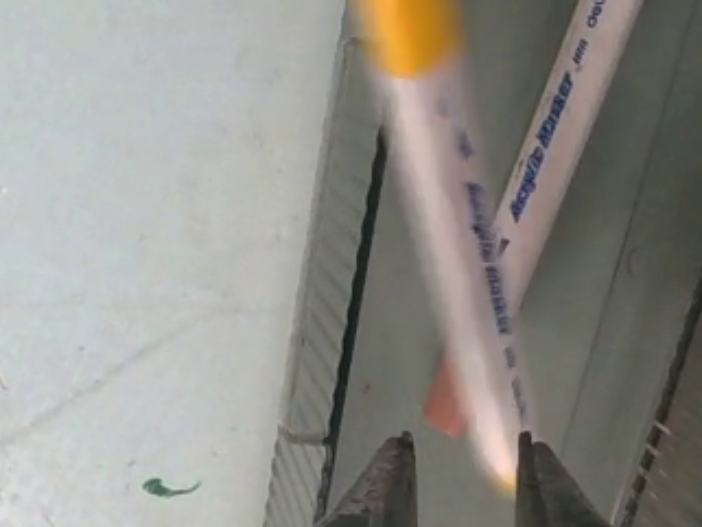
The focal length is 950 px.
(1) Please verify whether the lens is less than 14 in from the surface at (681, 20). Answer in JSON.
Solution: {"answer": true}
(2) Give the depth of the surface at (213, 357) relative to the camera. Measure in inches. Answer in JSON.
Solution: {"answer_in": 8.6}
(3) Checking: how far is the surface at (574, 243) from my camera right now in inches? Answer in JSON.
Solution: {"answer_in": 8.9}
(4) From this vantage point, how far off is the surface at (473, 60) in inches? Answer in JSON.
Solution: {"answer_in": 8.3}
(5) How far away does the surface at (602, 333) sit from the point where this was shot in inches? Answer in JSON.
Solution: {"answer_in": 9.1}
